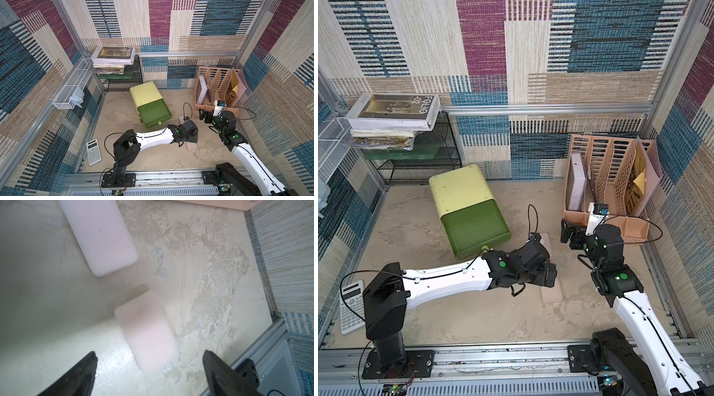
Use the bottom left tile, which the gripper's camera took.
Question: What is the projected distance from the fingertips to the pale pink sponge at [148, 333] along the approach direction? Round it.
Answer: 6 cm.

